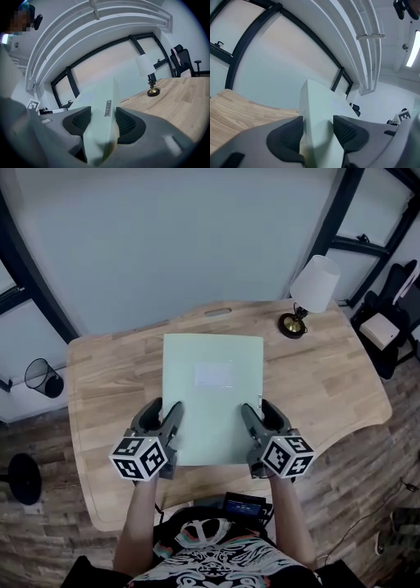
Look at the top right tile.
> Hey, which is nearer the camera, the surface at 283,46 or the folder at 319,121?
the folder at 319,121
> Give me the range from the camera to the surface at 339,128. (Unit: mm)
roughly 73 mm
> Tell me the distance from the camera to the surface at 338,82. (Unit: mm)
roughly 1373 mm
